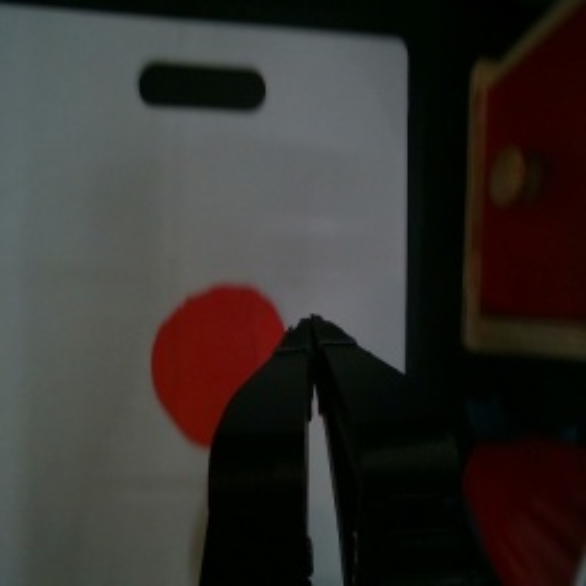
Straight-line distance, the dough located at (218, 362) to the surface at (115, 470)? Tell me briefly. Answer: 81 mm
Along the viewing direction, how far away is the dough located at (218, 362)? Tell me briefly. Answer: Somewhere near 229 mm.
How far does the surface at (401, 99) lie from the point of view of this shot? Tell me briefly. Answer: Roughly 241 mm.
Does the surface at (445, 97) sit beyond the 500 mm mark from the camera? Answer: No
